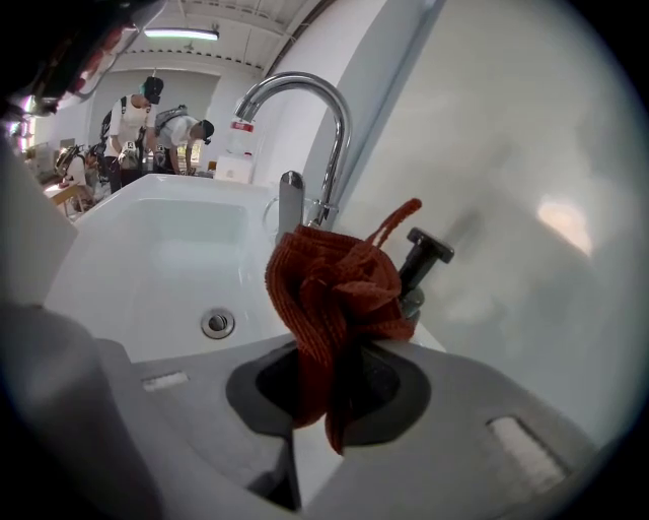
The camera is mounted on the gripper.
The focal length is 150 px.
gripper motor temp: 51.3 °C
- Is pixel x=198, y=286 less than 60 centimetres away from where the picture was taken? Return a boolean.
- true
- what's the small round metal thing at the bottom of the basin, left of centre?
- a sink drain
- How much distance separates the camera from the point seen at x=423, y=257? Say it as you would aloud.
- ten centimetres
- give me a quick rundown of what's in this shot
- A wrist or gripper camera looks over a white sink with a chrome fixture and a bunched reddish cloth in front, with people standing in the room behind.
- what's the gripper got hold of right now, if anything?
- a rust-red ribbed cloth
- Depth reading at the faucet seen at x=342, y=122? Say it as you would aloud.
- sixteen centimetres
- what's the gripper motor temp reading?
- The gripper motor is at 51.3 °C.
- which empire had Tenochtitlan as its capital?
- the Aztec Empire
